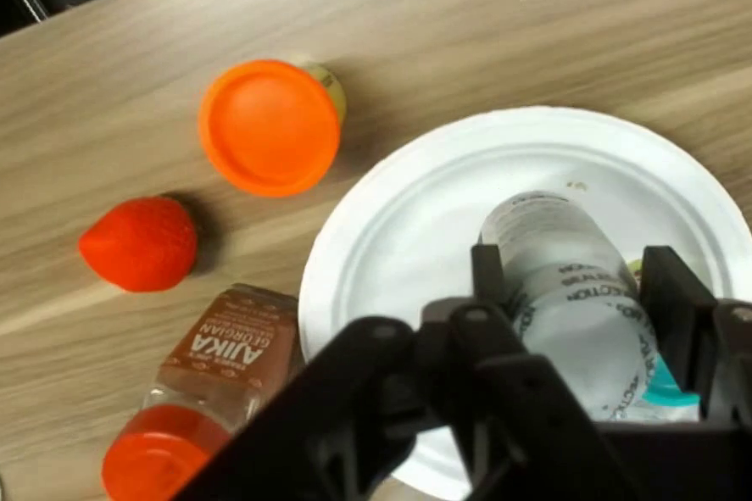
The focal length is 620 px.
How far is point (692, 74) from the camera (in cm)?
27.1
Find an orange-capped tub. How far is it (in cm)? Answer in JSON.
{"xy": [271, 127], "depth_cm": 23.1}
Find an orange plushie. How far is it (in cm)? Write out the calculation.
Location: (138, 244)
Edges: (113, 208), (175, 285)
Size in pixels = sqrt((175 - 113)^2 + (285 - 208)^2) = 99 px
True size: about 4.2 cm
Distance = focal length * true size / size in pixels = 620 * 4.2 / 99 = 26.3 cm
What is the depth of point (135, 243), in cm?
26.1
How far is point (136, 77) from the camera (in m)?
0.280
